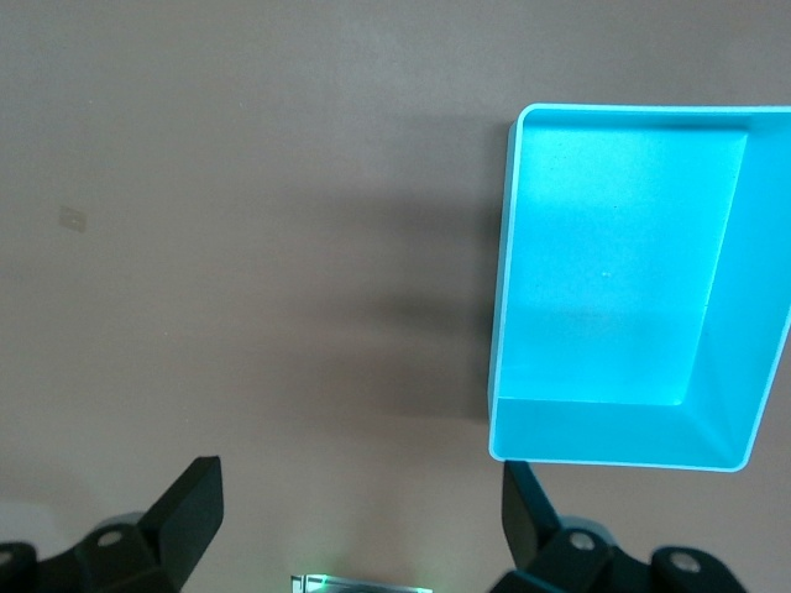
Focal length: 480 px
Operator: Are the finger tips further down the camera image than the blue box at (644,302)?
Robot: yes
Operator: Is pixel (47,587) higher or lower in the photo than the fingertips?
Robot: lower
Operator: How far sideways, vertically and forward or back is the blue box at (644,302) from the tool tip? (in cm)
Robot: 27.2 cm to the right, 1.7 cm up and 33.7 cm forward
